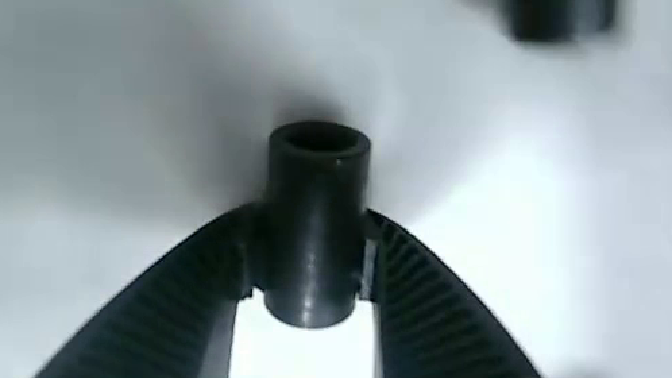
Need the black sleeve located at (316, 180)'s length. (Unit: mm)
I'd put the black sleeve located at (316, 180) at 46 mm.
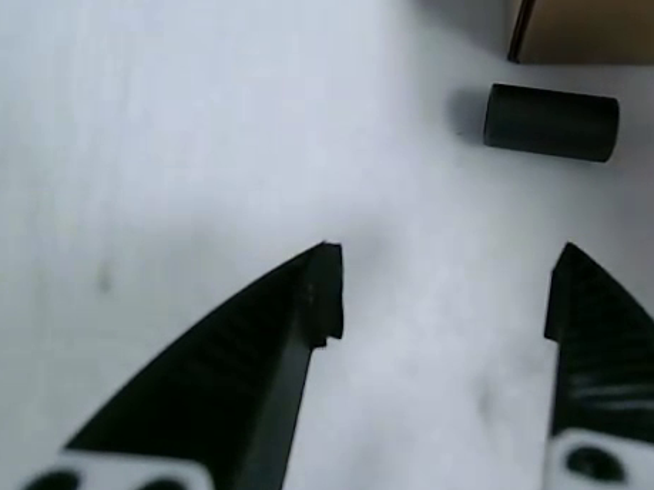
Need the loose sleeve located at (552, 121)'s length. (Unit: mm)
I'd put the loose sleeve located at (552, 121) at 36 mm.
